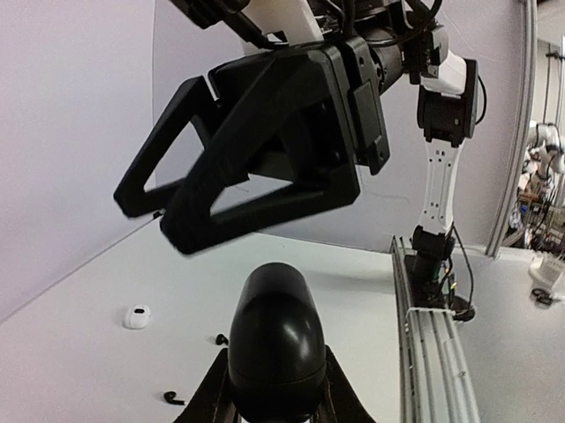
**What's the depth to the point at column 145, row 331? A rough figure will do.**
455 mm

**The point at column 374, row 134 is less than 82 mm from camera, true? Return a boolean.**
False

**Give me the range from the camera to the point at column 74, row 33. A rough figure will do.**
499 mm

**As seen in the photo, which lies farther from the camera: the point at column 111, row 370 or the point at column 426, row 38?**
The point at column 111, row 370

**Of the point at column 364, row 37 and the point at column 438, row 272, is the latter farther from the camera? Return a boolean.**
True

